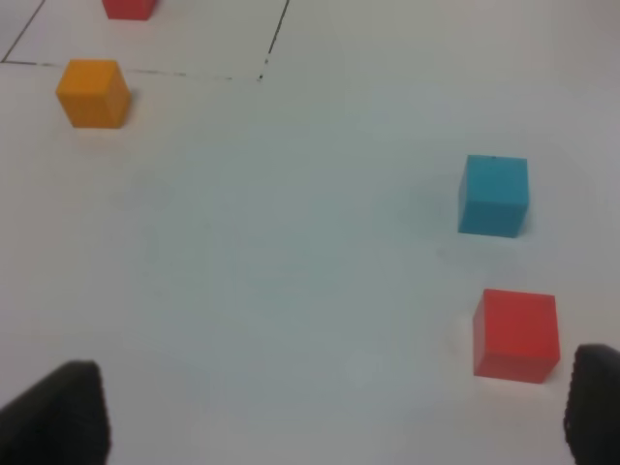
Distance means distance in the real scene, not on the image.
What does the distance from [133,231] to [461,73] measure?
1.015 feet

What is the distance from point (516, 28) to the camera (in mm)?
556

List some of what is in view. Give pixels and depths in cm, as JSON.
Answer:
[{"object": "red cube", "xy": [517, 334], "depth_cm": 33.7}, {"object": "blue cube", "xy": [493, 196], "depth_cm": 39.5}]

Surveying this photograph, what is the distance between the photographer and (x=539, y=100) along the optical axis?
499mm

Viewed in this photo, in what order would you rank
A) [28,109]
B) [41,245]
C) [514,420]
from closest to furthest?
[514,420]
[41,245]
[28,109]

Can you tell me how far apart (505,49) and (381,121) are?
0.147 meters

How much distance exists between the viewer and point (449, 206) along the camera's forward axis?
0.436m

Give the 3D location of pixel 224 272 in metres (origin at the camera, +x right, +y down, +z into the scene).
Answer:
(-0.061, 0.027, 0.407)

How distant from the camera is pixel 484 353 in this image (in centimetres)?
33.6

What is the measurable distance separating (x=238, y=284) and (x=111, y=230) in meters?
0.106

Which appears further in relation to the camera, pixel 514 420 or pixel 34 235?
pixel 34 235

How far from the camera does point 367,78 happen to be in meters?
0.519

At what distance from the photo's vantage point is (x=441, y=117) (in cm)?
49.0

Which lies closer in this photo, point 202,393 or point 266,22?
point 202,393

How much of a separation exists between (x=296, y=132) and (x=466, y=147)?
13.6 centimetres

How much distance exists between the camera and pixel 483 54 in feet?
1.753

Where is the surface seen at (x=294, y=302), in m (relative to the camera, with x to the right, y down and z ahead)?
(-0.012, 0.046, 0.391)

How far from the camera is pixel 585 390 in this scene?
0.112m
